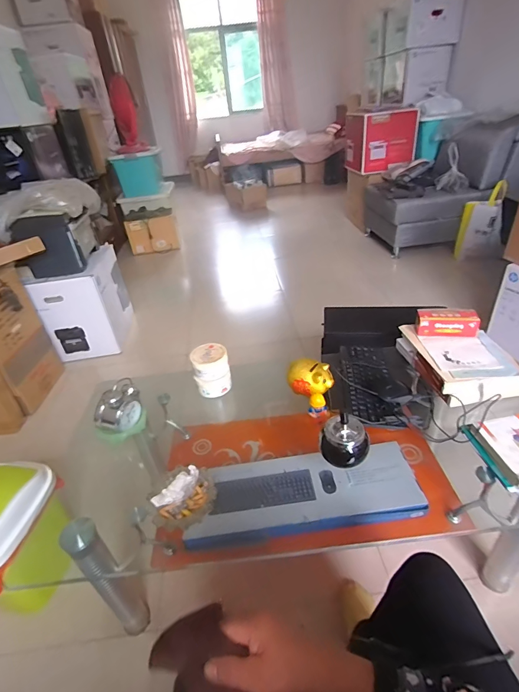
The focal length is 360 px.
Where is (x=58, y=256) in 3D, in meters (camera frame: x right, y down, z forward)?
(-1.052, -0.470, 1.870)

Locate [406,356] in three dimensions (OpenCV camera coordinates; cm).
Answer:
(42.7, 3.2, 104.4)

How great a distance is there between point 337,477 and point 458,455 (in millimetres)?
523

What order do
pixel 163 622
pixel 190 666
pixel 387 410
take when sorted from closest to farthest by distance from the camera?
pixel 190 666 < pixel 387 410 < pixel 163 622

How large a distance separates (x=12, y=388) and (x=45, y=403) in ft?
0.730

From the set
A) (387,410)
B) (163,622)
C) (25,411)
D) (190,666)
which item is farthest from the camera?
(25,411)

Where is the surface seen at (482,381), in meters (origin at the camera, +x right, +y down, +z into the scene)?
(0.539, 0.086, 0.867)

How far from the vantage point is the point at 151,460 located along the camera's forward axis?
1230mm

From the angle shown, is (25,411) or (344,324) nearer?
(344,324)

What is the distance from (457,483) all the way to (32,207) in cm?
211.9

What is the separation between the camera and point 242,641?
0.370m

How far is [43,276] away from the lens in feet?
6.239

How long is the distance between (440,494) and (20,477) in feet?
3.680

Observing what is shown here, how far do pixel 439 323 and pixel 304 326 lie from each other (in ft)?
3.787

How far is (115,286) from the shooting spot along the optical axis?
2193mm

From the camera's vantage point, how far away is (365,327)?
4.094ft

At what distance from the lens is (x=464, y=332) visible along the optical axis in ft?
3.261

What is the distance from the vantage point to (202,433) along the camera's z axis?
1.118m

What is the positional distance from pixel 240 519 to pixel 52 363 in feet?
5.335

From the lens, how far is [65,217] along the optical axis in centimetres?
178.7

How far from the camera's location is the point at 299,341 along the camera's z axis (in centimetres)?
206.6

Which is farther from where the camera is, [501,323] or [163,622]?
[501,323]

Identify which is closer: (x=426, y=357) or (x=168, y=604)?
(x=426, y=357)
